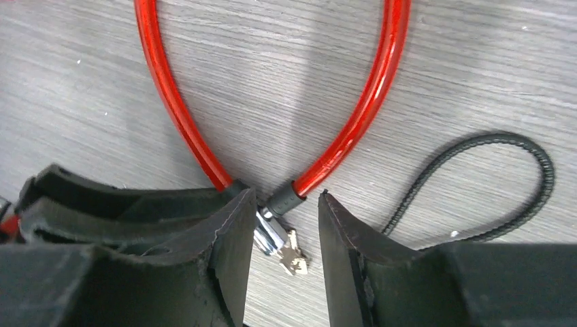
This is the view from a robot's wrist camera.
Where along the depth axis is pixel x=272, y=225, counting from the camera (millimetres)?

222 millimetres

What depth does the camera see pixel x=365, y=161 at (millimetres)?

190 millimetres

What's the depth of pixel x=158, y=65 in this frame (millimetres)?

208 millimetres

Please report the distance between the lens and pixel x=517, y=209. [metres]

0.170 metres

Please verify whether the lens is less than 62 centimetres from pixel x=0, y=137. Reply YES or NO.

YES

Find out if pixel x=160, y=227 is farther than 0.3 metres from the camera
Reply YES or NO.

NO

